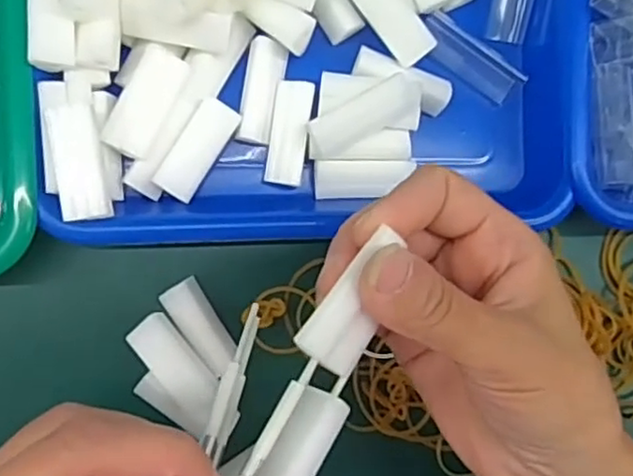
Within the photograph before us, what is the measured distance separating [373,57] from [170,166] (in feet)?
0.339

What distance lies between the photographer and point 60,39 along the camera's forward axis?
26.1cm

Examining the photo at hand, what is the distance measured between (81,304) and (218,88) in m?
0.118

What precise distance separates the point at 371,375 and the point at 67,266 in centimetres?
14.8

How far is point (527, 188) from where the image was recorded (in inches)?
12.40

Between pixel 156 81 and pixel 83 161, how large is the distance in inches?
1.92

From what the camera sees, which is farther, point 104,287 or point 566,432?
point 104,287

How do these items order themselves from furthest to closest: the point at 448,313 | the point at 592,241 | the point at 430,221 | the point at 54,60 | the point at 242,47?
the point at 592,241 → the point at 242,47 → the point at 54,60 → the point at 430,221 → the point at 448,313

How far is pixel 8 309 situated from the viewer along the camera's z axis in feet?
0.990

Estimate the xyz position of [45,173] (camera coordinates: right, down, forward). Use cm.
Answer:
(-10.8, -2.6, 26.1)

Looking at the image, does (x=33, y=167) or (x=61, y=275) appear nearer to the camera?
(x=33, y=167)

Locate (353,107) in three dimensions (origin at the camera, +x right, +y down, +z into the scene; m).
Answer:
(0.016, -0.055, 0.275)

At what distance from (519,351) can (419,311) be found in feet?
0.110

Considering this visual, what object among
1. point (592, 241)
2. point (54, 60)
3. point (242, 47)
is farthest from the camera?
point (592, 241)

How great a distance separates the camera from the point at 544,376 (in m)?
0.200

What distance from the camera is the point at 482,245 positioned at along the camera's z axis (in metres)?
0.224

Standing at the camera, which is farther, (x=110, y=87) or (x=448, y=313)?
(x=110, y=87)

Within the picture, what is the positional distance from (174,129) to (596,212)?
0.627 feet

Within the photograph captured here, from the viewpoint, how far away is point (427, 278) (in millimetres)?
196

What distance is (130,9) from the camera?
0.875ft

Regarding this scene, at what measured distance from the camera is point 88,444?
17.4cm

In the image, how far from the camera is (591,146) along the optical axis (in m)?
0.295

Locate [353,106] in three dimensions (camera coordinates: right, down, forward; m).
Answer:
(0.016, -0.055, 0.275)
